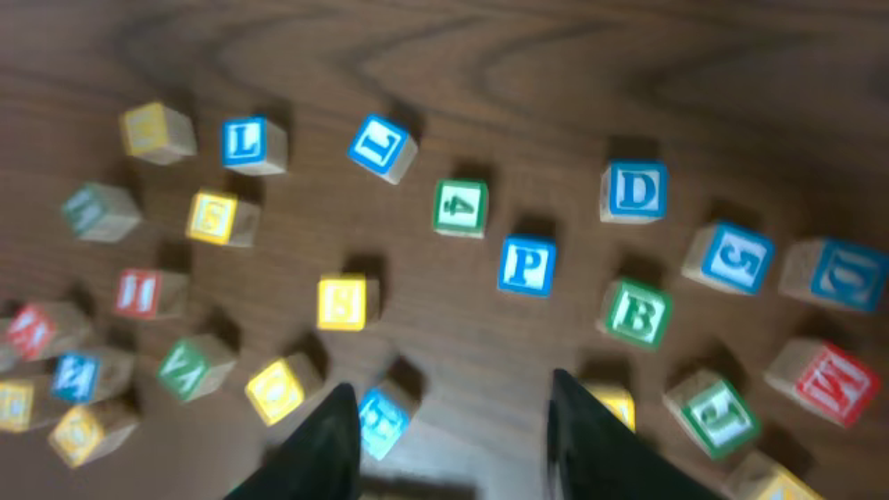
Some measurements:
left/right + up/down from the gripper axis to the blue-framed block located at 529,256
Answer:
2.0 inches right; 1.6 inches down
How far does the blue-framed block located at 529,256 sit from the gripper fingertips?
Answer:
roughly 6.9 inches
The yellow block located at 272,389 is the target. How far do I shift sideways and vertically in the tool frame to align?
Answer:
4.1 inches left; 4.9 inches down
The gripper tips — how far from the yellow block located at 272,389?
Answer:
roughly 8.6 inches
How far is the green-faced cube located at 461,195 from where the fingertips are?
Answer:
roughly 7.3 inches
